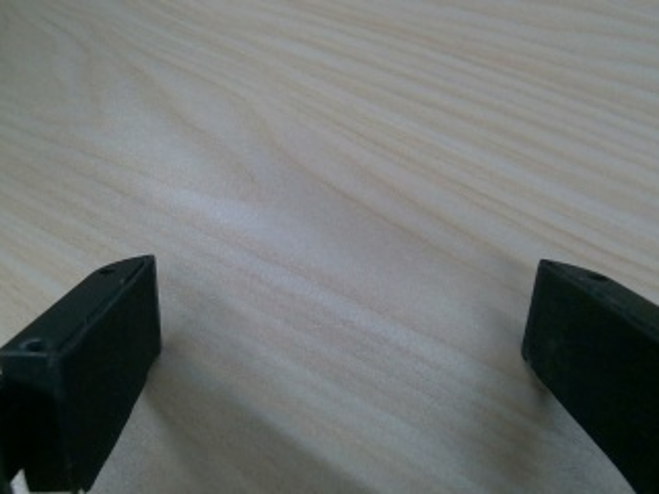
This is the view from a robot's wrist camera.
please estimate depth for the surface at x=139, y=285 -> ~0.075 meters
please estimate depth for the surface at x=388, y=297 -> ~0.109 meters
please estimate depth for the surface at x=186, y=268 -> ~0.108 meters
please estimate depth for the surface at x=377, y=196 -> ~0.122 meters
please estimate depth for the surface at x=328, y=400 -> ~0.096 meters
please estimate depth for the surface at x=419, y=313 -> ~0.107 meters
